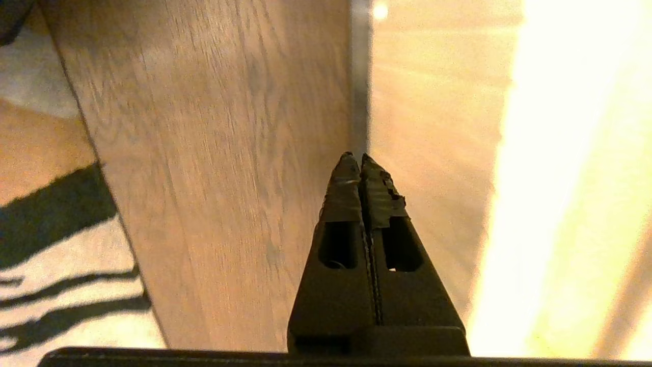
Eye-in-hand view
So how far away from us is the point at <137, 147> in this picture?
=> 47.4 cm from the camera.
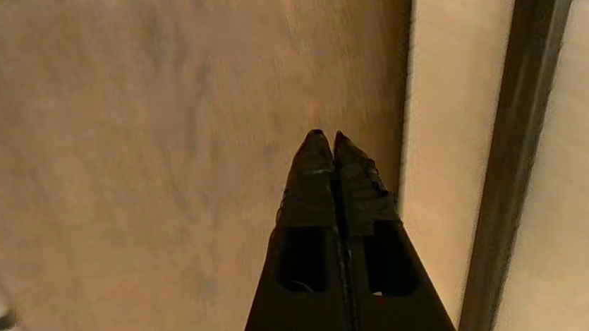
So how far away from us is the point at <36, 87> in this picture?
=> 42.5 cm from the camera.
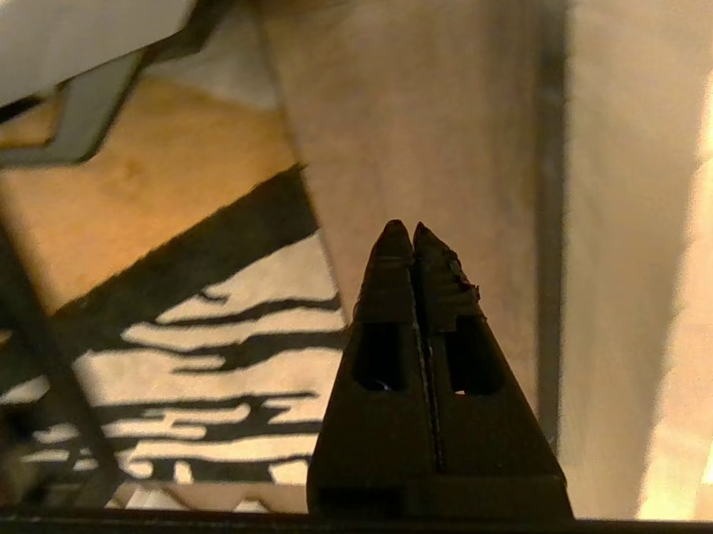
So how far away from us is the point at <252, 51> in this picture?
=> 49.6 cm from the camera.
